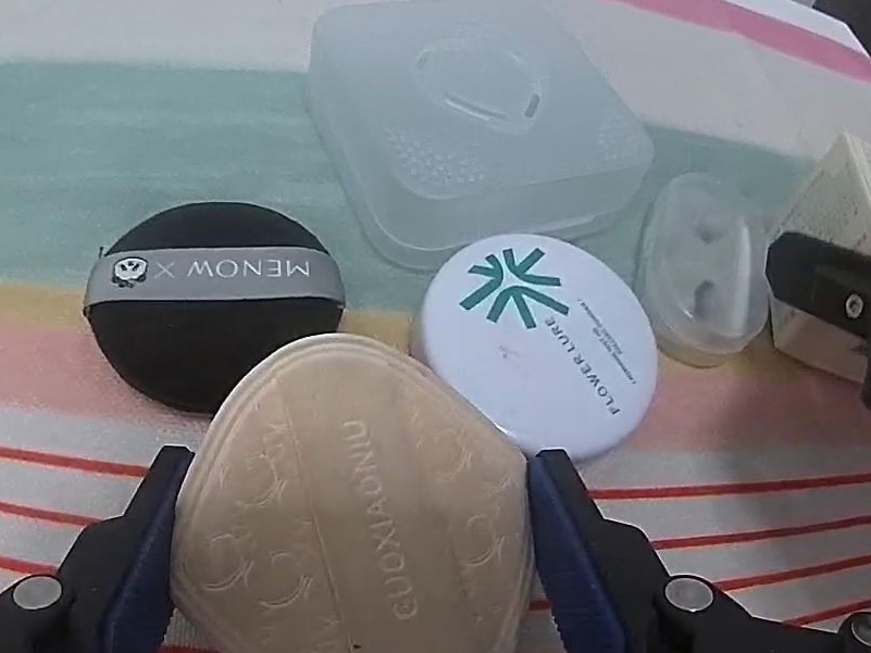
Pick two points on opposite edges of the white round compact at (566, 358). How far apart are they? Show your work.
True size ≈ 5.6 cm
Opposite edges: (450, 258), (640, 422)
Apparent size = √((640 − 450)² + (422 − 258)²) = 251 px
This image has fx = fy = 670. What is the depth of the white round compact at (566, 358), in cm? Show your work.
Distance = focal length × true size / apparent size = 670 × 5.6 / 251 = 14.9 cm
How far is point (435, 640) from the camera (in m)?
0.098
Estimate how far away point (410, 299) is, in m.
0.160
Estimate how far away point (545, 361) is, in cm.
13.7
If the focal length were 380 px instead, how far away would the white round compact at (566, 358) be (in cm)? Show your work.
Distance = focal length × true size / apparent size = 380 × 5.6 / 251 = 8.5 cm
